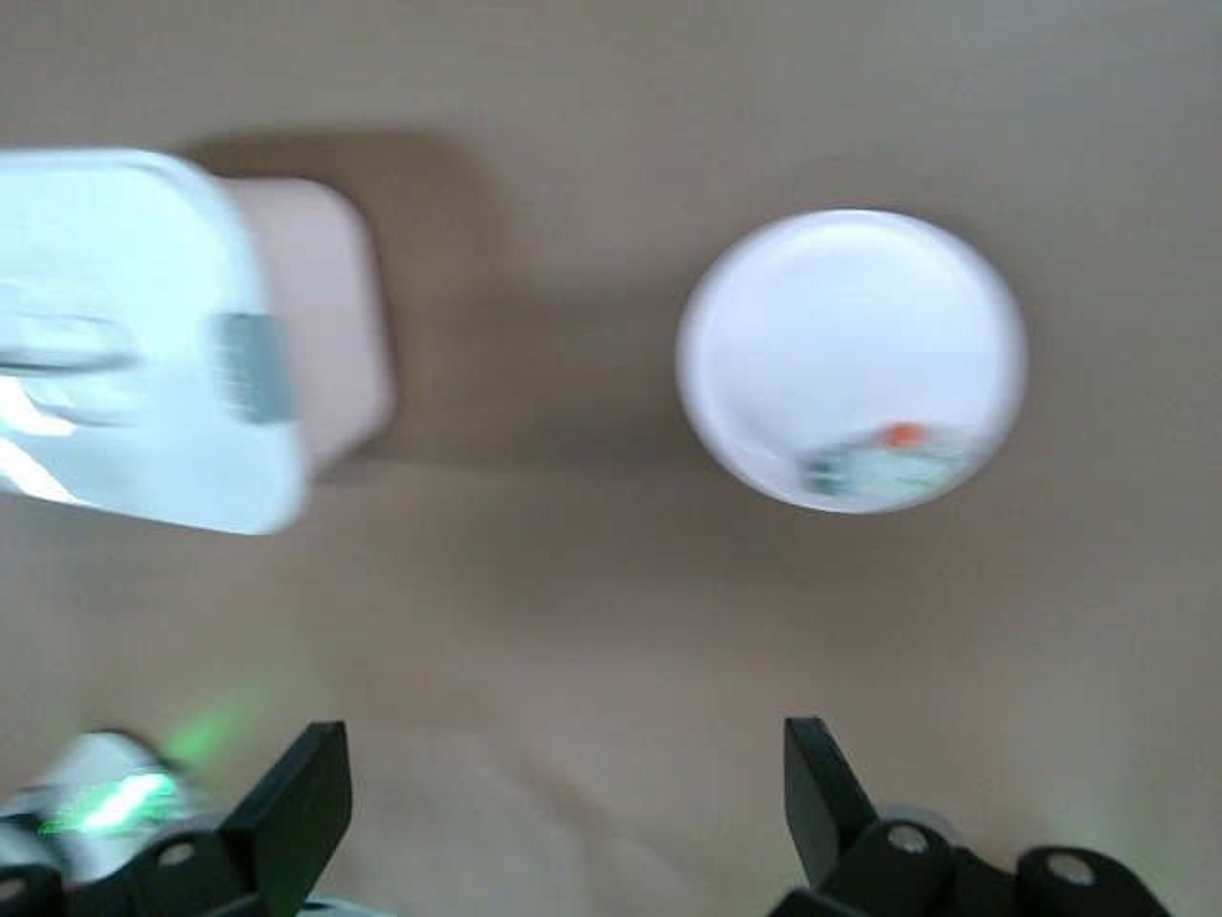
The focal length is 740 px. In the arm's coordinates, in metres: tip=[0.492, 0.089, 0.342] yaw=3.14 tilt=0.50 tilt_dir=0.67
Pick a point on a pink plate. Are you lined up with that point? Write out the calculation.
Pink plate: pixel (842, 325)
Where the gripper would land: (807, 349)
Offset right in the image: about 0.019 m
Offset up in the image: about 0.015 m
Image right, in the arm's axes = (cos(yaw), sin(yaw)) = (cos(3.14), sin(3.14)) = (-1.000, 0.002)
Image up, in the arm's axes = (-sin(yaw), cos(yaw)) = (-0.002, -1.000)
Move = offset right * image right + offset up * image up = 0.019 * (-1.000, 0.002) + 0.015 * (-0.002, -1.000) = (-0.019, -0.015) m
New position = tip + move = (0.492, 0.089) + (-0.019, -0.015) = (0.473, 0.074) m
Length of the move = sqrt((-0.019)^2 + (-0.015)^2) = 0.024 m
Lined up (within 0.02 m)? 0.024 >= 0.02, so no
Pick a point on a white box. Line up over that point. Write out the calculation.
White box: pixel (117, 381)
Where the gripper would land: (807, 349)
Offset right in the image: about -0.403 m
Offset up in the image: about -0.018 m
Image right, in the arm's axes = (cos(yaw), sin(yaw)) = (cos(3.14), sin(3.14)) = (-1.000, 0.002)
Image up, in the arm's axes = (-sin(yaw), cos(yaw)) = (-0.002, -1.000)
Move = offset right * image right + offset up * image up = -0.403 * (-1.000, 0.002) + (-0.018) * (-0.002, -1.000) = (0.403, 0.017) m
New position = tip + move = (0.492, 0.089) + (0.403, 0.017) = (0.895, 0.106) m
Length of the move = sqrt(0.403^2 + 0.017^2) = 0.403 m
Lined up before the move (within 0.02 m)? 0.403 >= 0.02, so no
